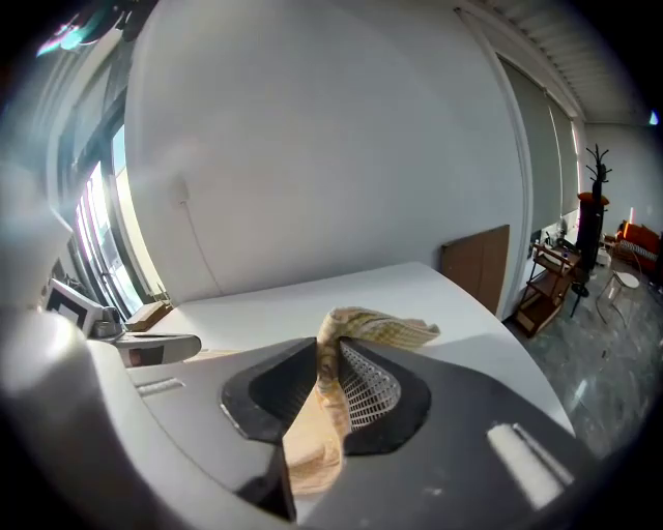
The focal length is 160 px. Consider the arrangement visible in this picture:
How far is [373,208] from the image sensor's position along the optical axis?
56.5 cm

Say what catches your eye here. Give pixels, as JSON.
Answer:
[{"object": "pants", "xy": [378, 329]}]

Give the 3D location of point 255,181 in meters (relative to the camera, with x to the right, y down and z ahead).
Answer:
(-0.284, -0.298, 0.508)

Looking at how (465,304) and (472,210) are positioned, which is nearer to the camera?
(465,304)

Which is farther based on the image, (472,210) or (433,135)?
(472,210)

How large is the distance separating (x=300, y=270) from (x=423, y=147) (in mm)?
707

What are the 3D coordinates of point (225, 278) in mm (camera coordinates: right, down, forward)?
(-487, 77, 632)

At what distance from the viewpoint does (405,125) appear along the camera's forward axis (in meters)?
0.454

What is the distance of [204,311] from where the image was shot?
0.519 m

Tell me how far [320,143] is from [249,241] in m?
0.460

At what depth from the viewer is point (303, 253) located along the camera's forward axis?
607 millimetres

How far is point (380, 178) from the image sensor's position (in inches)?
20.78

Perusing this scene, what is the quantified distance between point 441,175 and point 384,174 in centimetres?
26.6

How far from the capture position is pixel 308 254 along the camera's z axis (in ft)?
1.998

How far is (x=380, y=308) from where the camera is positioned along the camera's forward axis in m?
0.336

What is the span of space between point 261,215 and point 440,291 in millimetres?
625

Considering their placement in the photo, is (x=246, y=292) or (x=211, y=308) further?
(x=246, y=292)

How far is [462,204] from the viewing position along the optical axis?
574 mm
